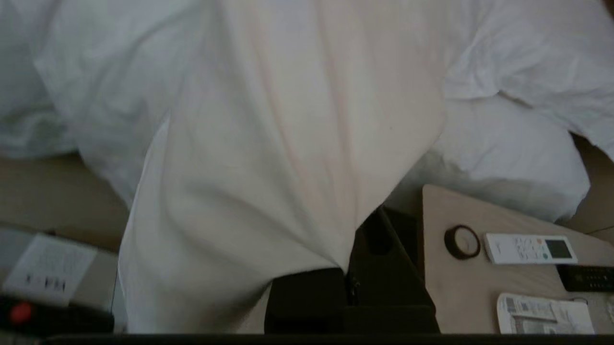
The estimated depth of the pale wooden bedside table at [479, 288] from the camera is 0.491m.
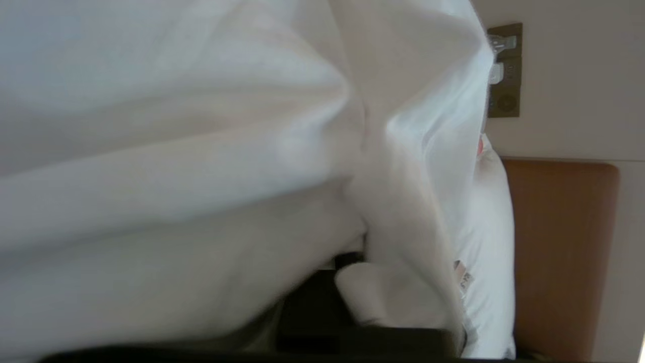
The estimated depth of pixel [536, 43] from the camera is 0.895m.
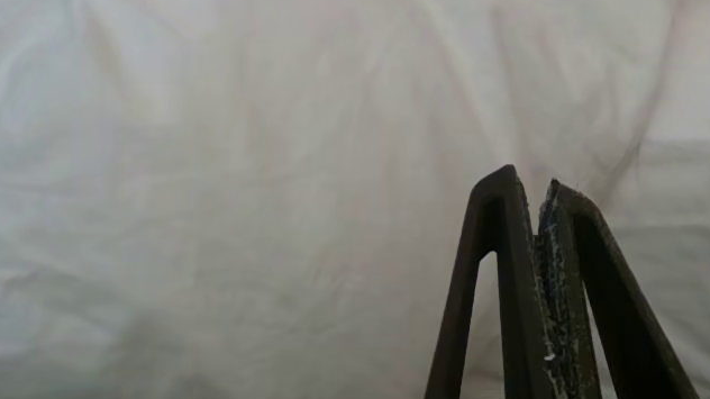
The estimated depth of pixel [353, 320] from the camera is 0.344m.
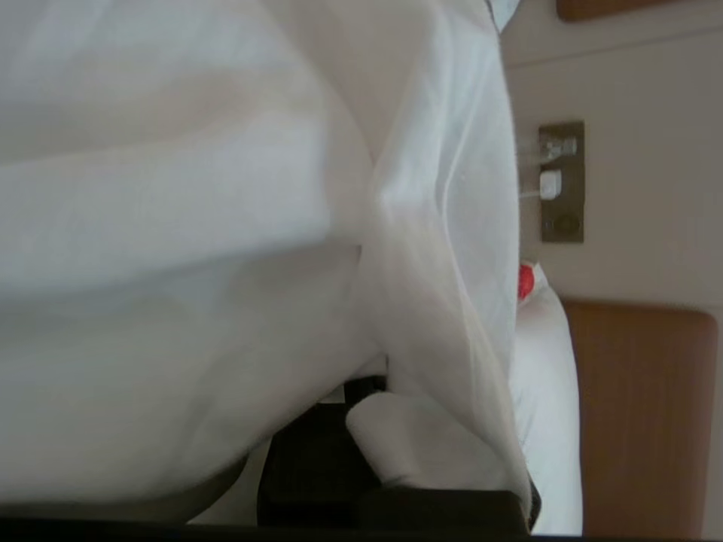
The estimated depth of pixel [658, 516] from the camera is 1.144m.
